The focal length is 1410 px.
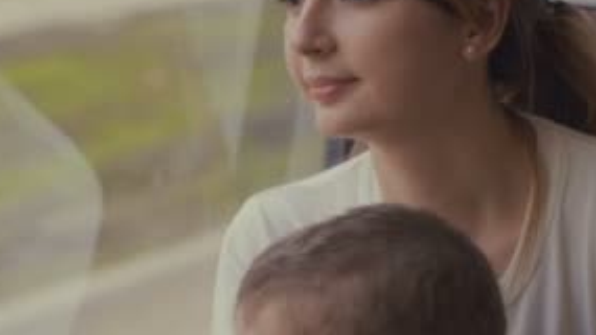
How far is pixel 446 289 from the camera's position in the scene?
1036 millimetres

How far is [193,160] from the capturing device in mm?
1707

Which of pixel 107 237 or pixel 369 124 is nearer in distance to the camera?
pixel 369 124

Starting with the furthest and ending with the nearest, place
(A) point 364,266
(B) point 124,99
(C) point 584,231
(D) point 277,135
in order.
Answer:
1. (D) point 277,135
2. (B) point 124,99
3. (C) point 584,231
4. (A) point 364,266

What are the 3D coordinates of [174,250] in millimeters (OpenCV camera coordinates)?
(-150, 101, 1706)

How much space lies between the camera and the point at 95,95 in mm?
1520

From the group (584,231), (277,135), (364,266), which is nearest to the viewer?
(364,266)

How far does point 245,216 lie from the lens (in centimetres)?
131

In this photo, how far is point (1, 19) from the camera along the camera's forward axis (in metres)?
1.36

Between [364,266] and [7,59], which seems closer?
[364,266]

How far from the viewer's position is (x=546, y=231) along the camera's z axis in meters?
1.23

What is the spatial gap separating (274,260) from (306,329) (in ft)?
0.21

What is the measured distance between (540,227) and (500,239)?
0.14ft

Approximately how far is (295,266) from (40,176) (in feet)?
1.65

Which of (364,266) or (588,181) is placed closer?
(364,266)

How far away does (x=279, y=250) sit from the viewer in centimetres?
108

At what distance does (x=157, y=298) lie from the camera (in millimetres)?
1702

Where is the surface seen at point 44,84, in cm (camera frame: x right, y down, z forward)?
(-26, -8, 143)

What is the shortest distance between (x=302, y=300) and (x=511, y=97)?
412mm

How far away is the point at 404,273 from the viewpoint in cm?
103

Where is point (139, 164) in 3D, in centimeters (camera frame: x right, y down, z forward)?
(-18, 0, 161)

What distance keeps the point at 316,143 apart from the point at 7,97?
62 cm

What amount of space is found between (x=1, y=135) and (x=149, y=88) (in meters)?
0.25
